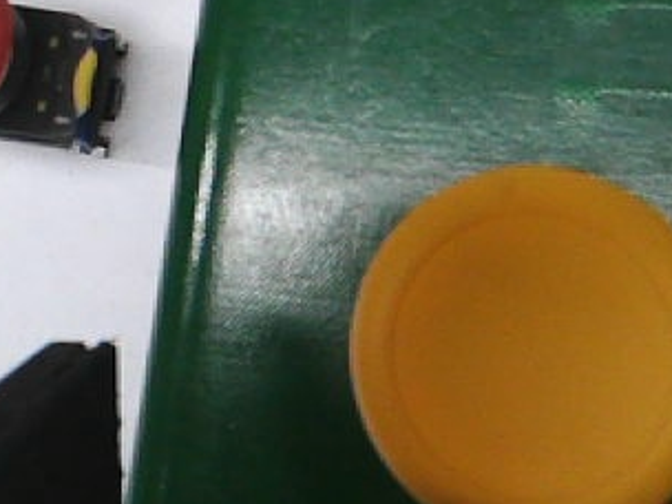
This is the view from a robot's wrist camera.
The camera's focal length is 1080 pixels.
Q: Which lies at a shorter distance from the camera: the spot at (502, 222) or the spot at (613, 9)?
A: I'd say the spot at (502, 222).
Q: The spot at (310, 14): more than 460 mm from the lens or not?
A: No.
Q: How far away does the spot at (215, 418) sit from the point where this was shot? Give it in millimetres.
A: I'd estimate 190 mm.
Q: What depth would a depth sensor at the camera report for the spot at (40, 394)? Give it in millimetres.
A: I'd estimate 103 mm.
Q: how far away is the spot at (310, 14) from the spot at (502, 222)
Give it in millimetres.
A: Looks like 85 mm.
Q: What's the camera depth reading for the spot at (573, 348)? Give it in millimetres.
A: Approximately 118 mm.
